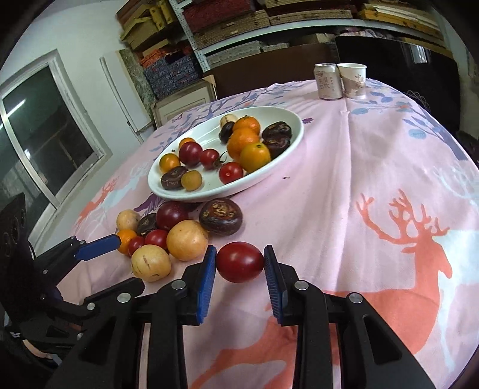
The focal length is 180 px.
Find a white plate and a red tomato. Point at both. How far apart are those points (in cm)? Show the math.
White plate: at (205, 133), depth ≈ 36.6 cm
Red tomato: at (240, 261), depth ≈ 11.4 cm
Offset across the image ≈ 20.1 cm
Depth offset = 36.6 - 11.4 = 25.2 cm
Straight-line distance = √(offset across the image² + depth offset²) = √(20.1² + 25.2²) = 32.2 cm
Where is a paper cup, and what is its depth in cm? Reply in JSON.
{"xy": [353, 73], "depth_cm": 27.4}
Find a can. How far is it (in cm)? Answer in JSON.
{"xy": [326, 73], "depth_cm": 30.9}
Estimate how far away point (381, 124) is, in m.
0.21
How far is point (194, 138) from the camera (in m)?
0.36
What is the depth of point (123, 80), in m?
1.06
